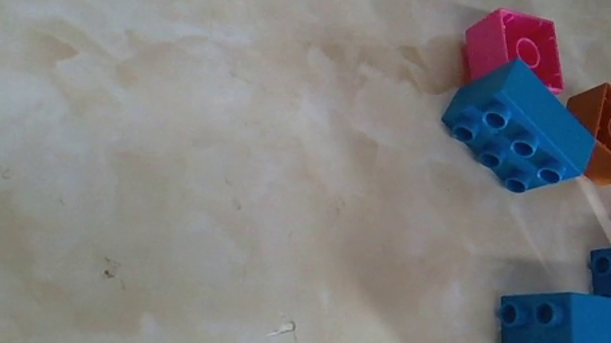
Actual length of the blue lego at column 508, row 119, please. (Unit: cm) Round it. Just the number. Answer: 5
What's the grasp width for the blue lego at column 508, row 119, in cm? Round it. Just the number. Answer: 4
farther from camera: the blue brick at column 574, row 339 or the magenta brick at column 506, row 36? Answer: magenta brick
